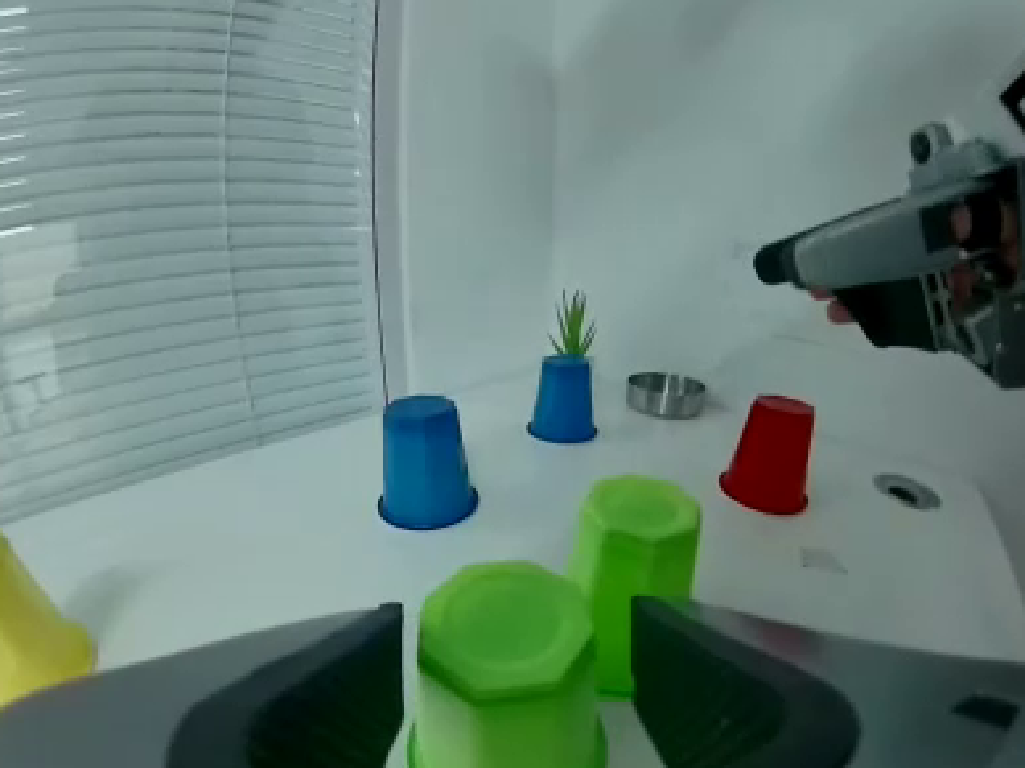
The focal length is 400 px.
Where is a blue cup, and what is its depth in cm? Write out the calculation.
Location: (424, 489)
Endpoints: (384, 463), (466, 463)
Apparent size = 466 - 384 = 82 px
Physical size ~ 5.5 cm
Distance = focal length * physical size / apparent size = 400 * 5.5 / 82 = 26.8 cm
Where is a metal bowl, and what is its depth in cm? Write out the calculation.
Location: (653, 399)
Endpoints: (627, 395), (704, 395)
Apparent size = 704 - 627 = 77 px
Physical size ~ 9.5 cm
Distance = focal length * physical size / apparent size = 400 * 9.5 / 77 = 49.4 cm
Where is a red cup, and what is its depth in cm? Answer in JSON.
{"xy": [764, 479], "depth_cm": 26.9}
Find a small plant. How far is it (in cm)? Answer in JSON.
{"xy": [577, 333], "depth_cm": 53.2}
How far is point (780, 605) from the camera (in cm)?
18.8
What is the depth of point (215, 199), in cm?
31.4
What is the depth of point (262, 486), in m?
0.306
